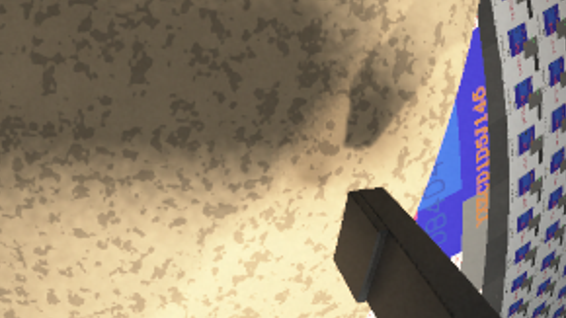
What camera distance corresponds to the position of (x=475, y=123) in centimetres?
26.4

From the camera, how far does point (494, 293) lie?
1.156 feet

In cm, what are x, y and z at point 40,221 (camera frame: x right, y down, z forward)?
(-6.9, 2.0, 11.6)

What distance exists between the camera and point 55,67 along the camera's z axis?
99mm

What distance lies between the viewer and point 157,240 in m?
0.129

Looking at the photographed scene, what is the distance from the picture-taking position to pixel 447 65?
0.438 ft

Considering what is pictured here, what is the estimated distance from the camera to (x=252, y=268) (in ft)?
0.470

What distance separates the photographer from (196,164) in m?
0.122

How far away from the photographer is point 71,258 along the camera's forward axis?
124mm
